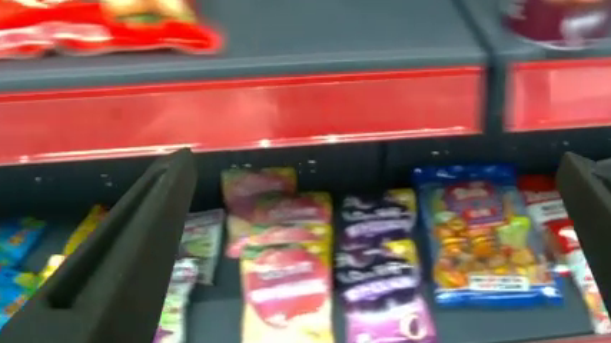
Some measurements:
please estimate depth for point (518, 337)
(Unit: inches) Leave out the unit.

21.9

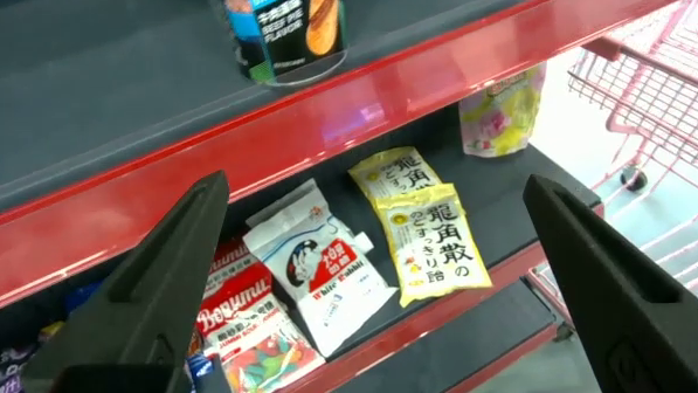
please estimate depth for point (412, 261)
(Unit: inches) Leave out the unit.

22.4

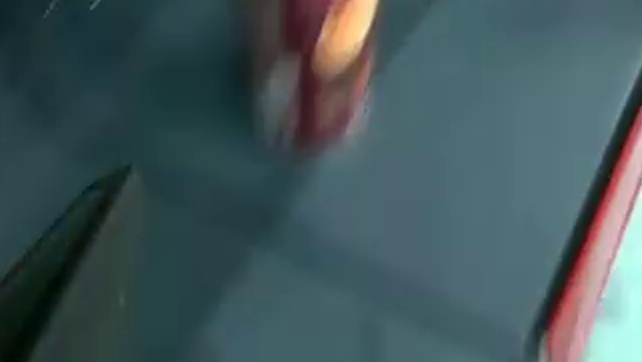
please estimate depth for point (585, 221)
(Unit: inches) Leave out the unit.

13.1

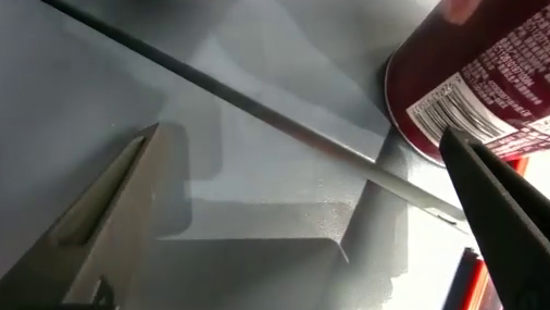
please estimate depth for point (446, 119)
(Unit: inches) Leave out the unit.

4.8

